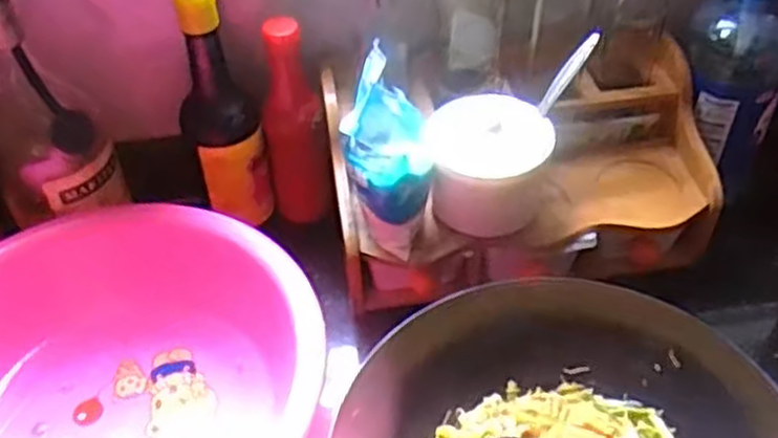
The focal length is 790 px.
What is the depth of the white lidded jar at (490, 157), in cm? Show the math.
Edge pixels: (490, 94), (490, 237)
Real size ≈ 11.6 cm
Size in pixels = 237 − 94 = 143 px
Depth = focal length × real size / size in pixels = 790 × 11.6 / 143 = 64.1 cm
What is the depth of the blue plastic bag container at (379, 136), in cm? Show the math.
Edge pixels: (368, 51), (407, 259)
Real size ≈ 16.7 cm
Size in pixels = √((407 − 368)² + (259 − 51)²) = 212 px
Depth = focal length × real size / size in pixels = 790 × 16.7 / 212 = 62.2 cm
